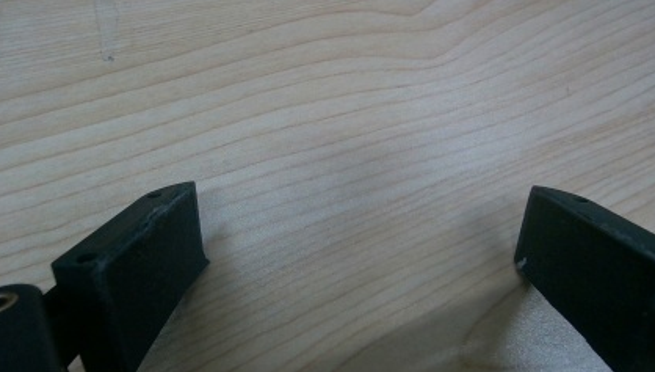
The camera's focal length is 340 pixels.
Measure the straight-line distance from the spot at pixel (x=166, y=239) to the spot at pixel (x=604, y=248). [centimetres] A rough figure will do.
I get 9 centimetres.
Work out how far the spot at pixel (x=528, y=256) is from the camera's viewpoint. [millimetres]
Roughly 86 millimetres from the viewpoint.
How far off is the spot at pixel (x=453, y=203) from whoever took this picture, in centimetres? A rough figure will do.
Looks like 10 centimetres.
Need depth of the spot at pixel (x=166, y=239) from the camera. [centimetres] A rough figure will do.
Looks like 7 centimetres.
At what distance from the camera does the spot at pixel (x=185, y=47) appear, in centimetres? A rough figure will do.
The spot at pixel (x=185, y=47) sits about 13 centimetres away.
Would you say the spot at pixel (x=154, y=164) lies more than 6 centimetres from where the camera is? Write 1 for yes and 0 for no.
1
